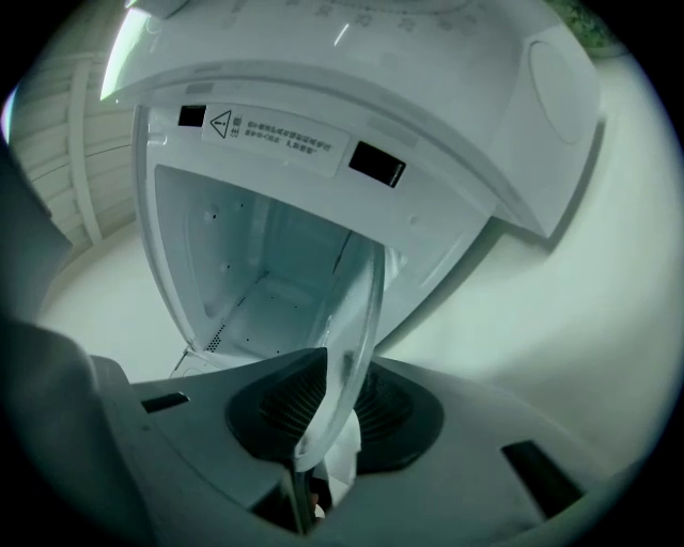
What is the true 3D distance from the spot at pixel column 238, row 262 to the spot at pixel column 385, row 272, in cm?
30.4 centimetres
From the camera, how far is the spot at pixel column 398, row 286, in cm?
9.3 centimetres
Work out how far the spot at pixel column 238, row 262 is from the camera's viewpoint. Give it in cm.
29.5 centimetres
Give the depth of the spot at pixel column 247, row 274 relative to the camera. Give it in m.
0.341 metres
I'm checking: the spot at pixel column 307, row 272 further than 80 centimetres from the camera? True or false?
false
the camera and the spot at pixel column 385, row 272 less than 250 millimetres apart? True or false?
true
